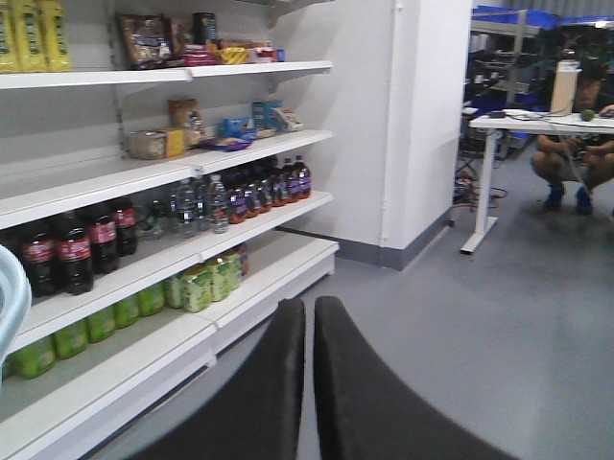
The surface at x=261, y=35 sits 219 centimetres from the camera.
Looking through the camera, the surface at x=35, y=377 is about 137 centimetres away.
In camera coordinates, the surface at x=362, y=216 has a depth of 247 centimetres.
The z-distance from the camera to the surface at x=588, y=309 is 202 centimetres.
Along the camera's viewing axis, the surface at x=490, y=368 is 165 centimetres out.
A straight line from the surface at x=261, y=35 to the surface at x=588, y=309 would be 187 centimetres long.
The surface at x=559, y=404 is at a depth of 147 centimetres.
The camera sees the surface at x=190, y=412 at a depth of 148 centimetres.
